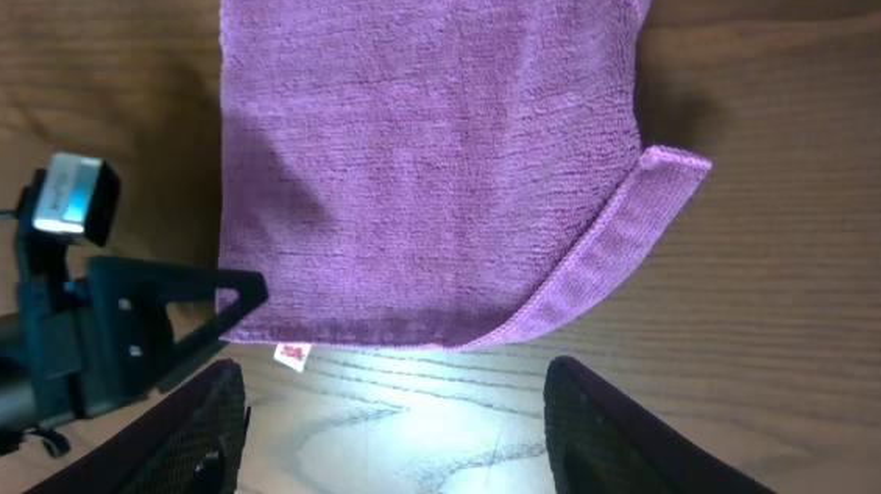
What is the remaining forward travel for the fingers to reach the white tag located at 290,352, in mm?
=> 176
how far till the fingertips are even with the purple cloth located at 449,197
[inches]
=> 6.9
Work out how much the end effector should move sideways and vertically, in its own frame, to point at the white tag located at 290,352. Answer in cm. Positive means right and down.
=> -6.2, 13.9
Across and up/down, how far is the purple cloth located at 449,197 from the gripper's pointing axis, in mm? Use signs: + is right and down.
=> 31, 33
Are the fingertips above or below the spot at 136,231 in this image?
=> below
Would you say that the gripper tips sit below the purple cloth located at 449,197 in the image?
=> yes
